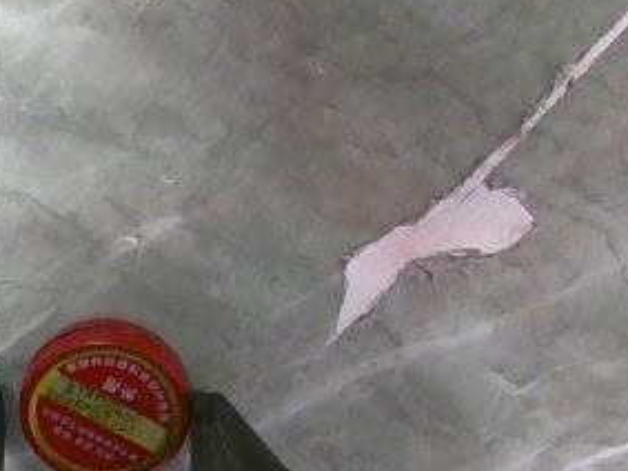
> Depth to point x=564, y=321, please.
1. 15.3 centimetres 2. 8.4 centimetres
1
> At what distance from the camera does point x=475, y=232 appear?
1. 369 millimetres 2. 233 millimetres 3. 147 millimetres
3
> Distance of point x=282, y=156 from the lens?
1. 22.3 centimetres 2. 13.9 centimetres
2
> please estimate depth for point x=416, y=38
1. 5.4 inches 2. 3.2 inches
1
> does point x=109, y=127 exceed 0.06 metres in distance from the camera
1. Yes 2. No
1
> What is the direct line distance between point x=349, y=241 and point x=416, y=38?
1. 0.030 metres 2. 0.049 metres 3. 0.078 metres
1
